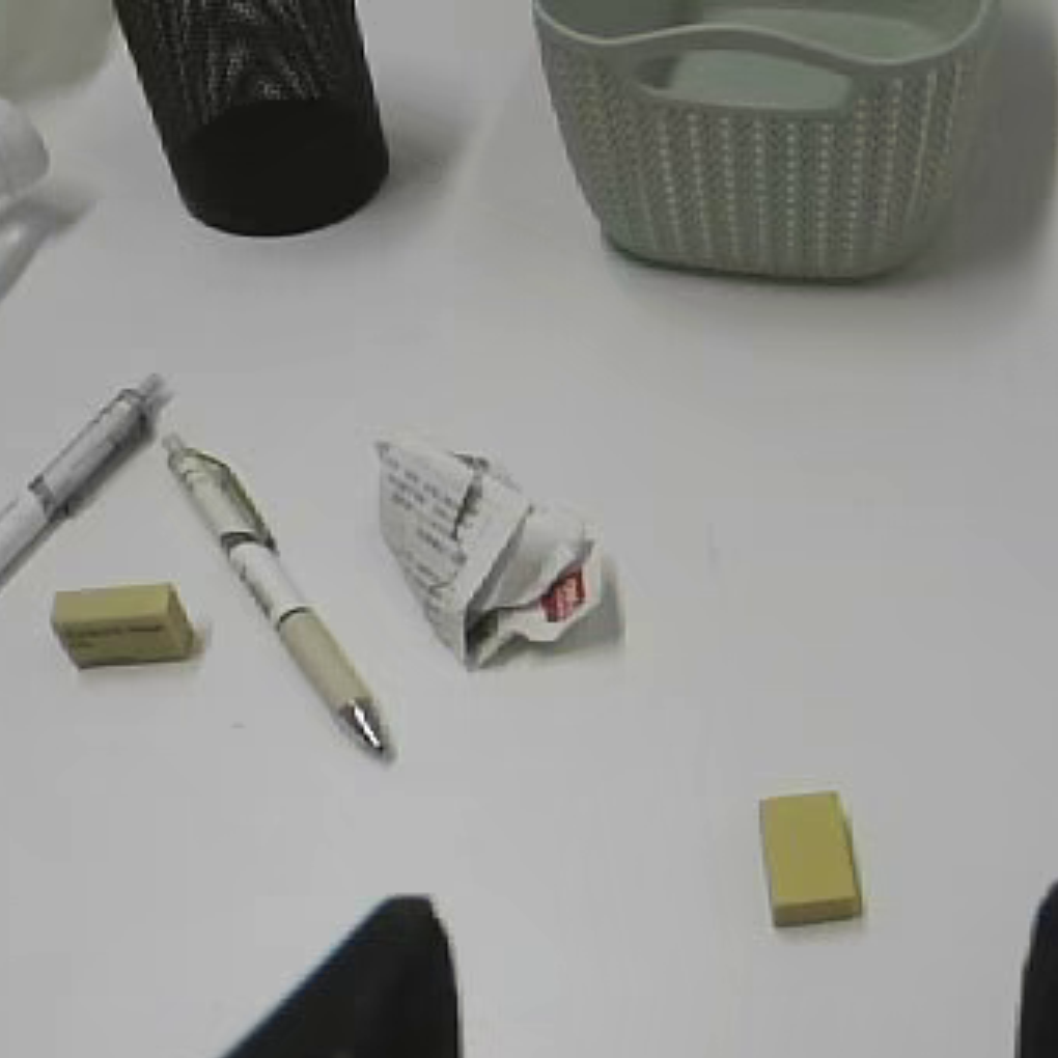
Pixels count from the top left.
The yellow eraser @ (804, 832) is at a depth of 15 in.
